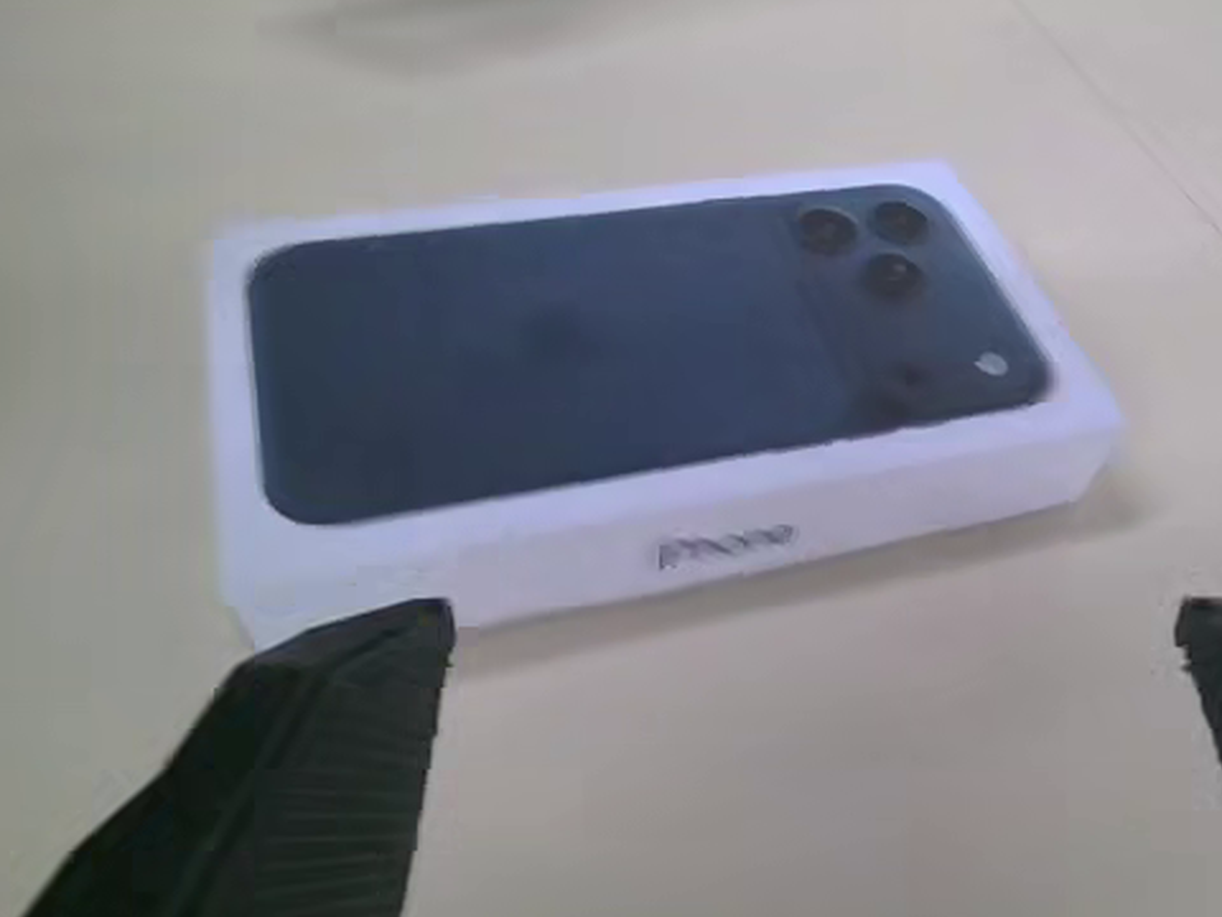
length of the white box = 17.5 cm
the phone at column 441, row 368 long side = 15.8 cm
